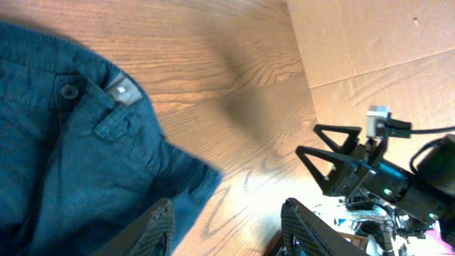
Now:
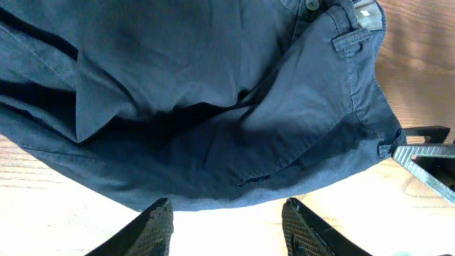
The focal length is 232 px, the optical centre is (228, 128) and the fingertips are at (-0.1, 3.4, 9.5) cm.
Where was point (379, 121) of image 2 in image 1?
[185, 168]
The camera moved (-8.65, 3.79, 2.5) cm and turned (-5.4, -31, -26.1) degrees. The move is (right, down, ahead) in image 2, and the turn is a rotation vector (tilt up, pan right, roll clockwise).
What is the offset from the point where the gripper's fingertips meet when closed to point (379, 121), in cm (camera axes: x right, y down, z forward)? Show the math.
Match in image 1: (185, 168)
Lens distortion: small
Corrected for the turn = (185, 168) rotated by (5.4, 31, 26.1) degrees = (301, 153)
Shift in x = 301 - 379 = -78 px
Pixels from centre = 301 - 228 = 73 px
Depth = (focal length * move right - pixels from centre * move ahead) / shift = (232 * (-8.65) - 73 * 2.5) / (-78) = (-2006.8 - 182.5) / (-78) = -2189.3 / (-78) = 28.1 cm
Right of the camera: about 18.6 cm
Down from the camera: about -0.9 cm
Offset = (right, down, depth) - fingertips = (18.6, -0.9, 28.1) - (-0.1, 3.4, 9.5) = (18.7, -4.3, 18.6) cm
Is that point where the fingertips would close? no
